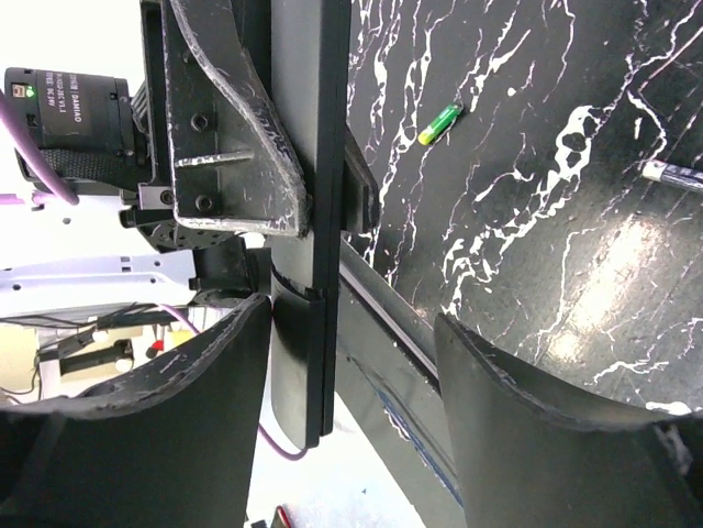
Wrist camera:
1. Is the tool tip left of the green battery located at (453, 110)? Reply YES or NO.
YES
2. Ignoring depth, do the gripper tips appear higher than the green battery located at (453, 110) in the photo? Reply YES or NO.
NO
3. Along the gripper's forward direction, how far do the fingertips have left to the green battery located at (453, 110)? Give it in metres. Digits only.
0.226
